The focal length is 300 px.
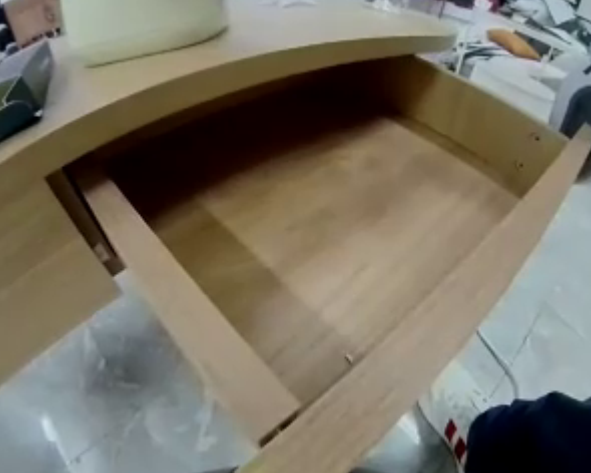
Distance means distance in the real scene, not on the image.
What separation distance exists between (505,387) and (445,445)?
0.181 metres

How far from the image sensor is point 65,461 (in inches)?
13.18

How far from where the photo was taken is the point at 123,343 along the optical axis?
1.650 ft

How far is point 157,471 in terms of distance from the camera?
34.5 cm

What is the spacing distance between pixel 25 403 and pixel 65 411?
10.6 cm

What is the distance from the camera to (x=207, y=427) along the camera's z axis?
0.404 m

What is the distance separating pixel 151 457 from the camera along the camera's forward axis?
1.184 ft

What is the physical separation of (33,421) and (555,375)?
1.060 metres

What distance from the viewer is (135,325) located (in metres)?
0.533

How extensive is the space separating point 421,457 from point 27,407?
0.735 meters

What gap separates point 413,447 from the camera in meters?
0.390

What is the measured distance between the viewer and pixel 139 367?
1.546 ft

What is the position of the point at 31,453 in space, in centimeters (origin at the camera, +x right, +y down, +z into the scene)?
(-48.1, 35.3, 33.3)

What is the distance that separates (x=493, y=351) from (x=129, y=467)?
2.335ft

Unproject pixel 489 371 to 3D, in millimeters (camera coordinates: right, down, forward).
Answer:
(382, 240, 488)

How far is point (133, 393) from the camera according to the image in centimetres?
43.5

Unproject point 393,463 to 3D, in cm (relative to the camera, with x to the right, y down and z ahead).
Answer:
(16.2, 34.5, 37.2)

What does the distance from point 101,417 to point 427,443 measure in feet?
1.866
